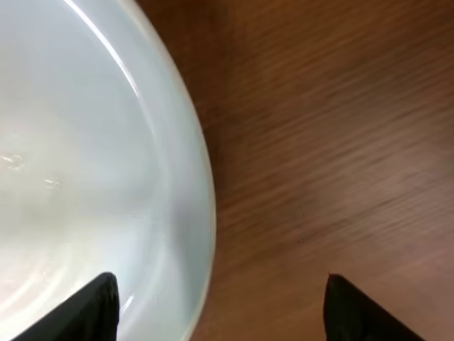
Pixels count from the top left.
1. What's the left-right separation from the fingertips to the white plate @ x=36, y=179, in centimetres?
Something like 5.5 cm left.
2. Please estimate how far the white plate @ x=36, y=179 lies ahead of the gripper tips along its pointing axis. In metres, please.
That'd be 0.025 m.
